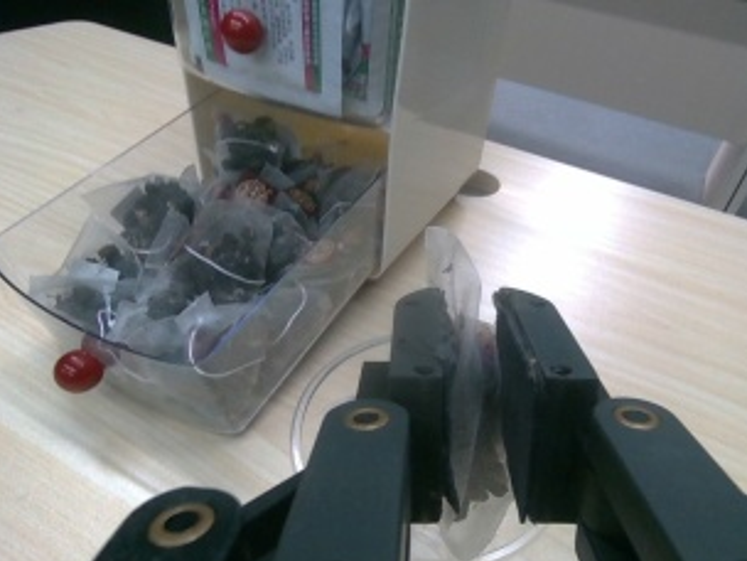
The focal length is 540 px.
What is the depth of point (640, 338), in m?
0.31
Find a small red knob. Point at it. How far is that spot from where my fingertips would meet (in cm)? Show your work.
Where the fingertips would meet: pixel (461, 326), depth ≈ 11.2 cm
Small red knob: pixel (77, 365), depth ≈ 20.9 cm
Ahead = object depth − fingertip depth = 20.9 − 11.2 = 9.7 cm
Right of the fingertips ≈ -14.4 cm
Down from the fingertips ≈ 2.1 cm
Straight-line distance = √(ahead² + right² + down²) = √(9.7² + (-14.4)² + 2.1²) = 17.5 cm
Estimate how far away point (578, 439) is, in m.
0.08
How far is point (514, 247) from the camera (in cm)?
36.7
